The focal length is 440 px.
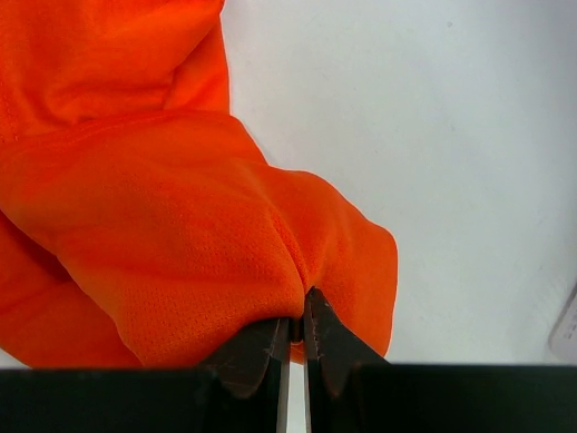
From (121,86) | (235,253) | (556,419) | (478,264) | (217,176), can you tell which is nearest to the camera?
(556,419)

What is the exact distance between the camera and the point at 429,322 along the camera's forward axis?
0.38 m

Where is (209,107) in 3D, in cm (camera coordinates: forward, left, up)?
(26.7, 4.7, 6.5)

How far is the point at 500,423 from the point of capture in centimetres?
2.9

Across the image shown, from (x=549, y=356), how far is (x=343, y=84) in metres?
0.37

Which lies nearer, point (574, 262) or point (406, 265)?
point (406, 265)

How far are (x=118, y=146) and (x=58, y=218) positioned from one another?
3.8 centimetres

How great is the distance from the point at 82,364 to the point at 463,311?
325 millimetres

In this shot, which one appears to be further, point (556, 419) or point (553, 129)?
point (553, 129)

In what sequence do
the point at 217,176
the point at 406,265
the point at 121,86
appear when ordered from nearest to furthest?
the point at 217,176 < the point at 121,86 < the point at 406,265

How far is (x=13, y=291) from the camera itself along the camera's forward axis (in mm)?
214

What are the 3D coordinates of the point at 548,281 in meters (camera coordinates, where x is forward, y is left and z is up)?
(0.442, -0.268, -0.067)

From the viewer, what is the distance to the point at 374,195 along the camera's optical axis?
13.46 inches

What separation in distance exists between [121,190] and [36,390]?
13.5cm

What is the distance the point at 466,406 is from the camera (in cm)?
3.0

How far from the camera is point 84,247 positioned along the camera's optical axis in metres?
0.16

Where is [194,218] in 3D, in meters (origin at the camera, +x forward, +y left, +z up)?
(0.137, 0.029, -0.001)

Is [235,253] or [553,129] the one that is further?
[553,129]

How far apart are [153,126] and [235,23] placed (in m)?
0.12

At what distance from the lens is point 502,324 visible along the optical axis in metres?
0.42

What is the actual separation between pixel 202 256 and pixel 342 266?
47 millimetres

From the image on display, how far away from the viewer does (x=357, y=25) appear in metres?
0.33

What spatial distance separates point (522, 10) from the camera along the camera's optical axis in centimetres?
40.0
